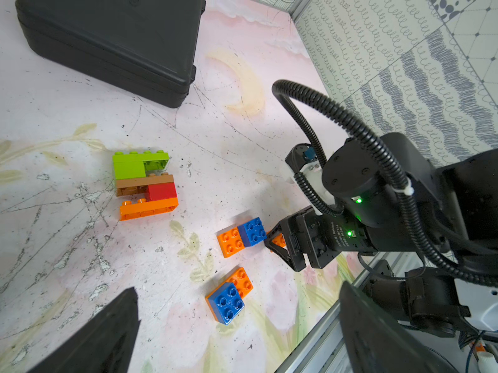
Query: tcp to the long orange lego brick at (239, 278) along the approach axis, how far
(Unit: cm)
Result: 14.1
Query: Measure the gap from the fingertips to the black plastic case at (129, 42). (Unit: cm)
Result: 30.1
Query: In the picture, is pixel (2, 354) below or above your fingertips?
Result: below
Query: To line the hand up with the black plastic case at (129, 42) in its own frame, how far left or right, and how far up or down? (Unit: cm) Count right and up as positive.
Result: (-13.7, 11.6)
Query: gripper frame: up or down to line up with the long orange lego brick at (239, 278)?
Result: down
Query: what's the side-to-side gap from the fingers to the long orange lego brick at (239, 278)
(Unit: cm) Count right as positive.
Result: -0.1
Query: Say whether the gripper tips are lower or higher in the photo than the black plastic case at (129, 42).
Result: lower
